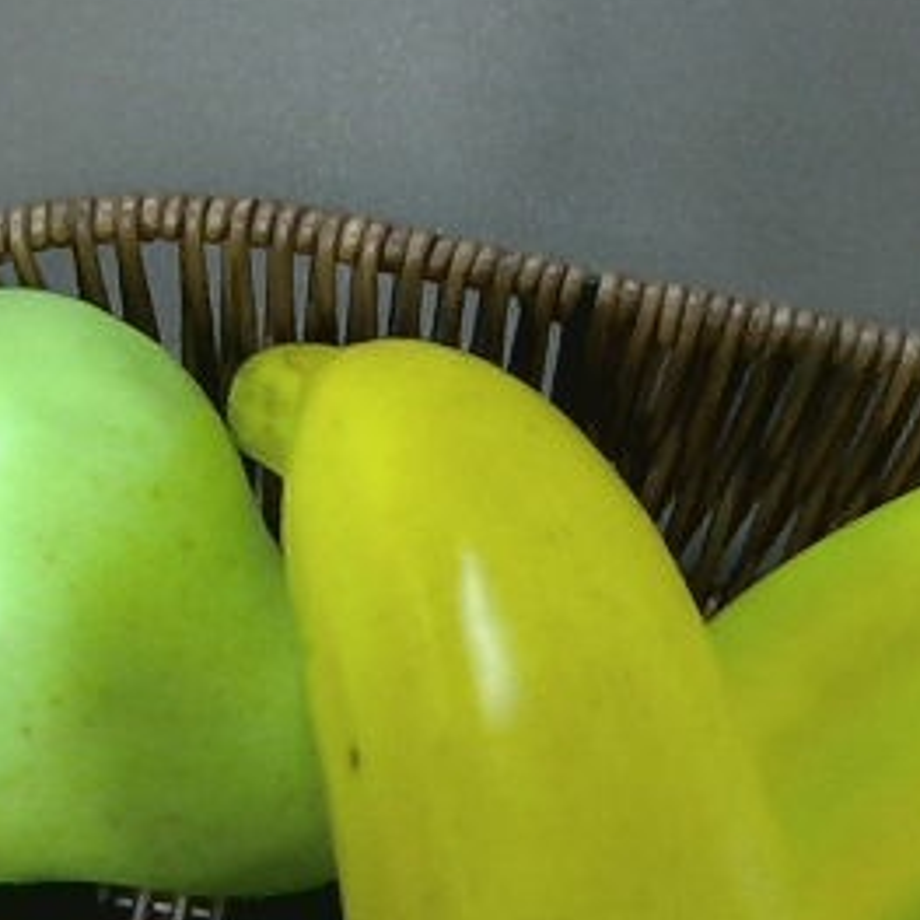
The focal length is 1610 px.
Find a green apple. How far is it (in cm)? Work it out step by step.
Position in the image: (8, 641)
Edges: (22, 288), (22, 879)
Size in pixels = 879 - 288 = 591 px
True size ≈ 7.0 cm
Depth = focal length × true size / size in pixels = 1610 × 7.0 / 591 = 19.1 cm
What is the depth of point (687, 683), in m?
0.147
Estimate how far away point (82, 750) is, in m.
0.180
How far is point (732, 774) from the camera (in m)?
0.144
